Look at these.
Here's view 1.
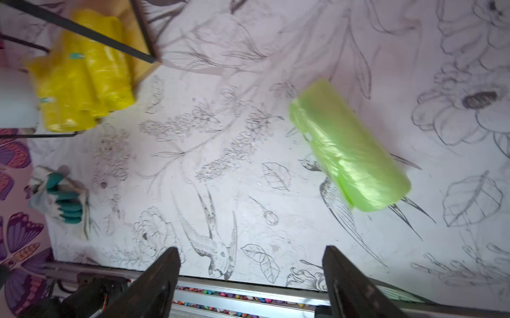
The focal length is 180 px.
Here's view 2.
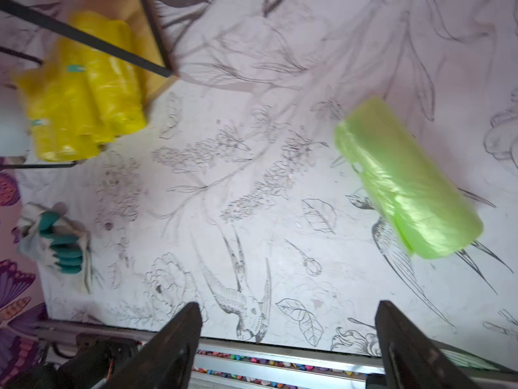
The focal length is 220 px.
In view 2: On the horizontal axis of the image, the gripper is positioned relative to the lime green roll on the left.
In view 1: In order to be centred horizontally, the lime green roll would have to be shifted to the left.
